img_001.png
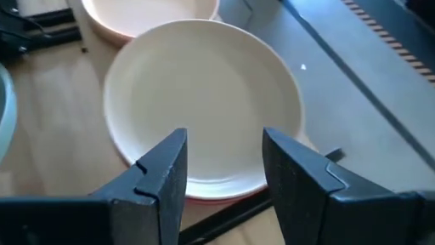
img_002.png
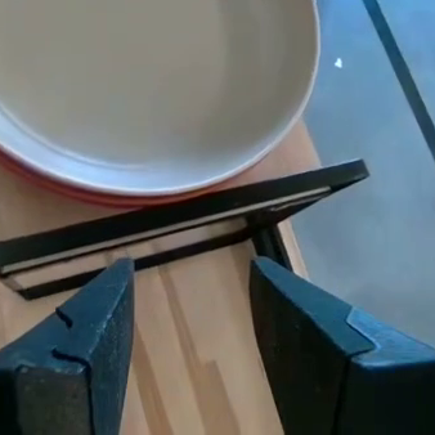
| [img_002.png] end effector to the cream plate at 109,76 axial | 5.1in. |
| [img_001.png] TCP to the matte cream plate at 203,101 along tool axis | 7.2in. |
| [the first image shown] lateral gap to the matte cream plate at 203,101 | 0.3in to the left. |
